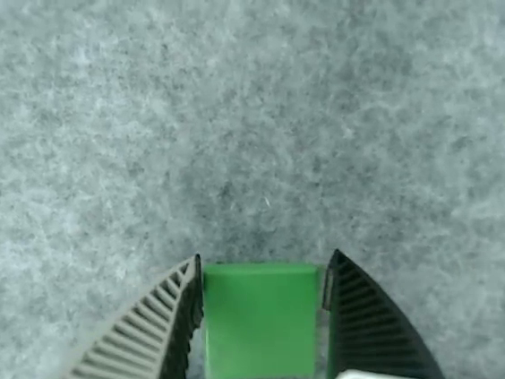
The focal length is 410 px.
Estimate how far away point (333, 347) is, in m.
0.10
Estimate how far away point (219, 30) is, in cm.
12.5
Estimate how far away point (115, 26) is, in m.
0.12
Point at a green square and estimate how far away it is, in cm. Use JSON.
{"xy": [260, 306], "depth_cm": 12.6}
